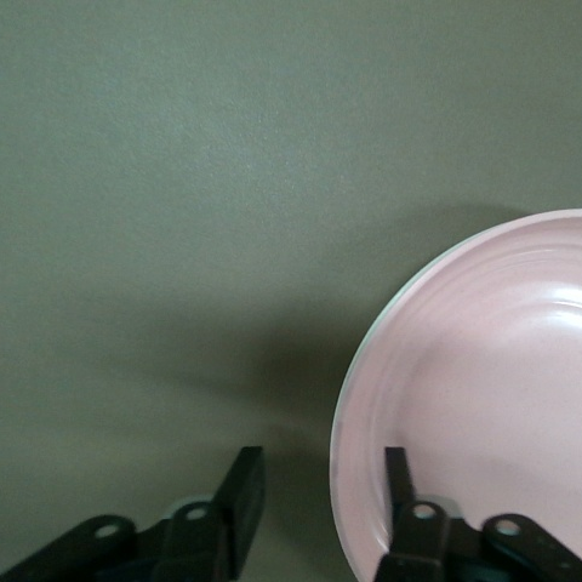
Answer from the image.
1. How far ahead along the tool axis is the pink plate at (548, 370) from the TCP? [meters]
0.045 m
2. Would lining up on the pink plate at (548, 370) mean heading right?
Yep
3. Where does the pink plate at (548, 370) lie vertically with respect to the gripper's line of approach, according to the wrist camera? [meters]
Up by 0.026 m
